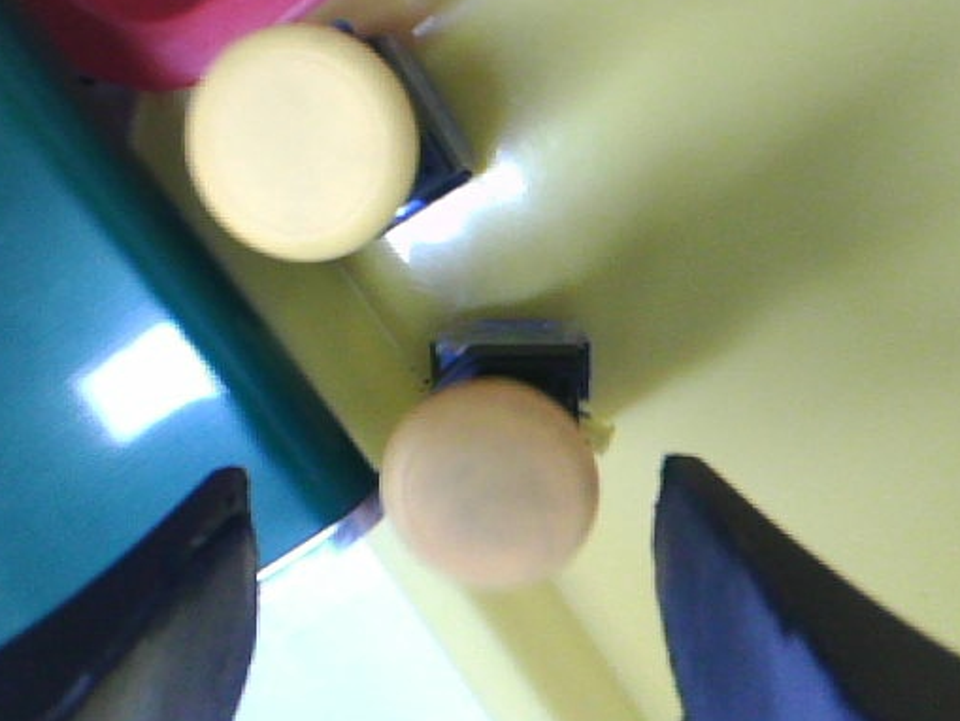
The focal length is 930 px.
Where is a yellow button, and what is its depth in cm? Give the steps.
Location: (302, 133)
Opposite edges: (302, 25), (302, 259)
Size in pixels = 259 - 25 = 234 px
Physical size ~ 3.9 cm
Distance from the camera = focal length * physical size / size in pixels = 930 * 3.9 / 234 = 15.5 cm
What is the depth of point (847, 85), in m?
0.214
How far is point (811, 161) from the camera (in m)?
0.217
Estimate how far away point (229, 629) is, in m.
0.099
